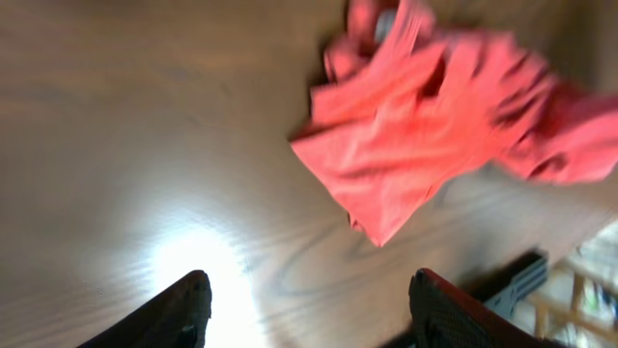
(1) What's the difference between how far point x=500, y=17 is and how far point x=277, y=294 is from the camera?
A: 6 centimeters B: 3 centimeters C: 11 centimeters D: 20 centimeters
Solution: A: 6 centimeters
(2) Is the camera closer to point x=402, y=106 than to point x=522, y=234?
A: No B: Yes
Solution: B: Yes
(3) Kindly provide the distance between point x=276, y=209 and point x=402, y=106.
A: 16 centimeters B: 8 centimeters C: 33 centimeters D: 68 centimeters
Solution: A: 16 centimeters
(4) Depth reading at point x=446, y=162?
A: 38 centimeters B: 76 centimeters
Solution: A: 38 centimeters
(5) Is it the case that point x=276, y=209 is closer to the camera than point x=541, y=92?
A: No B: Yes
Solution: B: Yes
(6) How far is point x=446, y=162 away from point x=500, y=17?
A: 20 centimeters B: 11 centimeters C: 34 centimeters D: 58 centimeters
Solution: A: 20 centimeters
